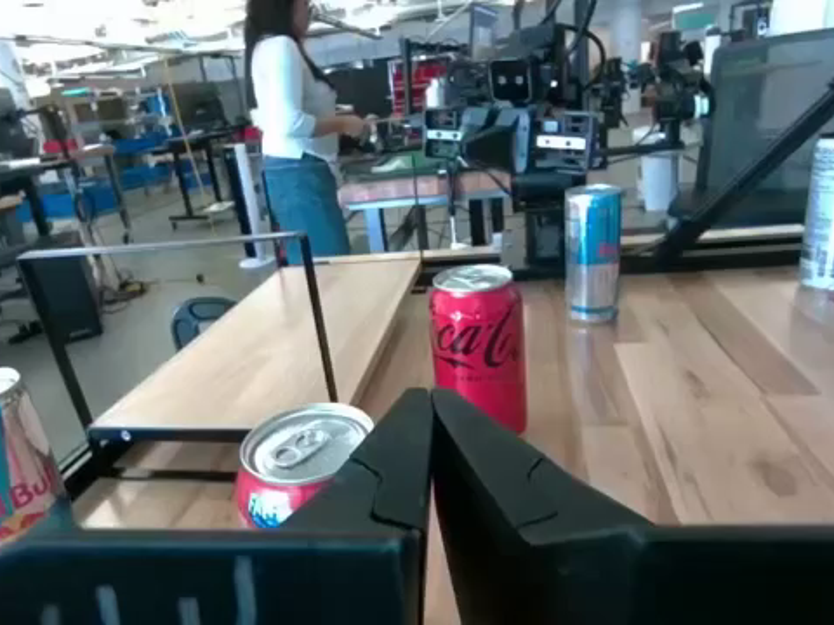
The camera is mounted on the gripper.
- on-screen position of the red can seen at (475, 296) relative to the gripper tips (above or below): above
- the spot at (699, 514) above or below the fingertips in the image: below
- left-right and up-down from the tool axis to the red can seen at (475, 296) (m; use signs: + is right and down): (0.050, 0.056)
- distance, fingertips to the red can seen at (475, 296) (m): 0.261
